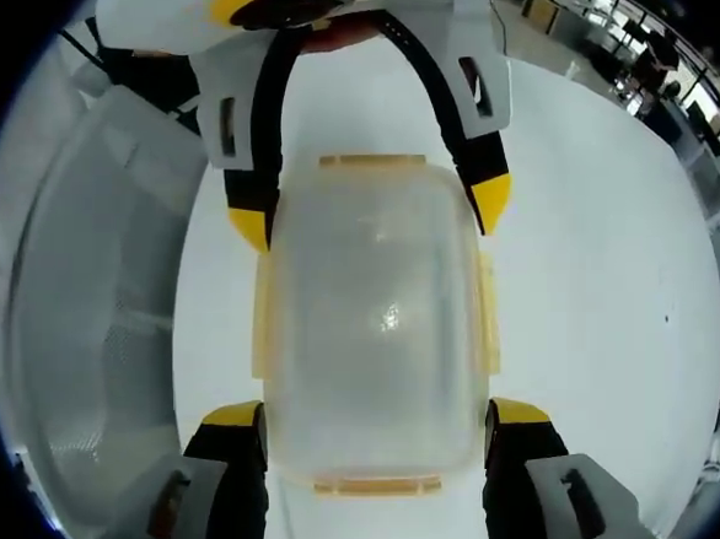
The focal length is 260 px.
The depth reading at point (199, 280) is 21 centimeters.
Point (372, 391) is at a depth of 13 centimeters.
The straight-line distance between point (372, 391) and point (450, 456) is 6 centimeters.
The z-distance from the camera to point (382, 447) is 12 centimeters.
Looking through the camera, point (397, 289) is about 14 centimeters away.
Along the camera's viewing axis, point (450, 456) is 11 centimeters out.
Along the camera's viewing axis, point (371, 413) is 12 centimeters out.
